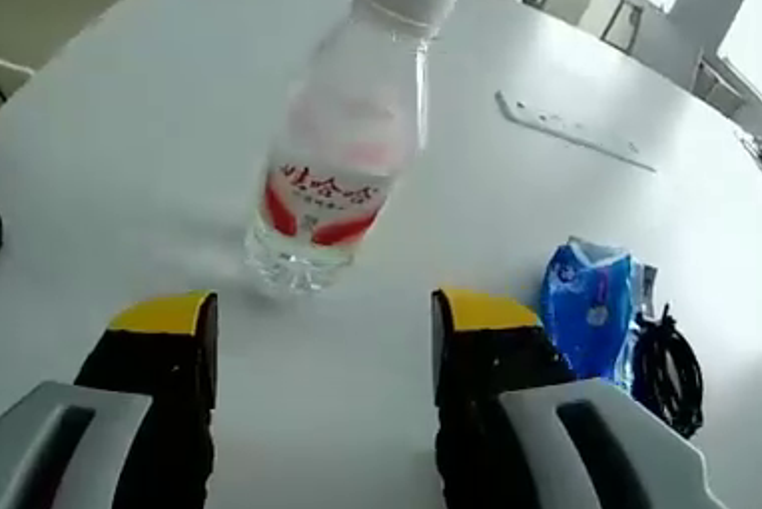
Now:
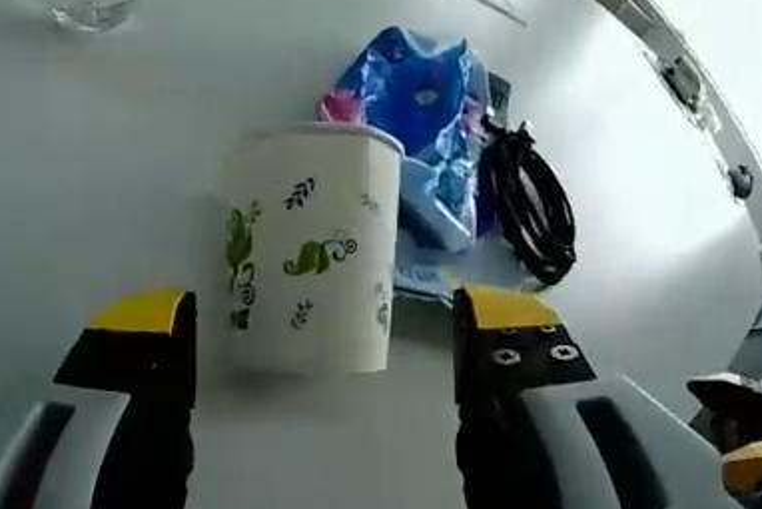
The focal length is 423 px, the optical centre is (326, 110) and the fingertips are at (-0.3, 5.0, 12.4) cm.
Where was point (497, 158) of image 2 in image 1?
[648, 350]
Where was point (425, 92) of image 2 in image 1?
[597, 310]
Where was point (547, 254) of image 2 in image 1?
[680, 422]
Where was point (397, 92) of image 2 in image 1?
[573, 314]
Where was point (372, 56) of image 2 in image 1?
[552, 284]
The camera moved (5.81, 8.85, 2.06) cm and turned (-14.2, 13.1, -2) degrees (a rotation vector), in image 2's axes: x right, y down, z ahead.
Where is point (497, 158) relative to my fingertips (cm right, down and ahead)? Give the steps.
Same point in image 1: (648, 350)
Lens distortion: too large to triangulate
Depth ≈ 26.1 cm
Right of the camera ≈ 11.3 cm
Down from the camera ≈ 3.2 cm
Offset = (right, down, depth) - fingertips = (11.3, 3.2, 26.1) - (-0.3, 5.0, 12.4) = (11.6, -1.8, 13.7) cm
Between the fingers? no
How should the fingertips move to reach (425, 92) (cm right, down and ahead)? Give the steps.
Same point in image 1: (597, 310)
Lens distortion: too large to triangulate
Depth ≈ 25.2 cm
Right of the camera ≈ 6.1 cm
Down from the camera ≈ -1.1 cm
Offset = (right, down, depth) - fingertips = (6.1, -1.1, 25.2) - (-0.3, 5.0, 12.4) = (6.4, -6.1, 12.8) cm
Between the fingers? no
